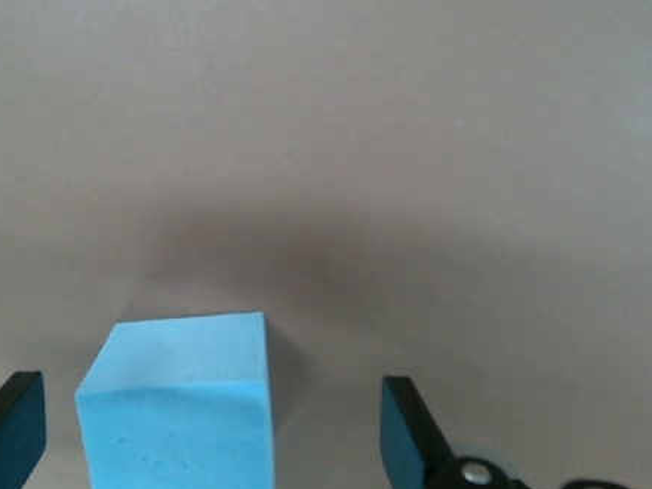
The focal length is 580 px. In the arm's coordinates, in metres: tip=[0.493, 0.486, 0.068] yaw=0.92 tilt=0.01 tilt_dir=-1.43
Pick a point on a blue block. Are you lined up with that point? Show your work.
Blue block: pixel (178, 423)
Spot straight below the gripper: (229, 301)
Offset right in the image ~ -0.013 m
Offset up in the image ~ -0.017 m
Image right, in the arm's axes = (cos(yaw), sin(yaw)) = (cos(0.92), sin(0.92)) = (0.606, 0.796)
Image up, in the arm's axes = (-sin(yaw), cos(yaw)) = (-0.796, 0.606)
Move = offset right * image right + offset up * image up = -0.013 * (0.606, 0.796) + (-0.017) * (-0.796, 0.606) = (0.006, -0.021) m
New position = tip + move = (0.493, 0.486) + (0.006, -0.021) = (0.499, 0.465) m
Distance to move = sqrt(0.006**2 + (-0.021)**2) = 0.022 m
Lined up (within 0.02 m)? 0.022 >= 0.02, so no
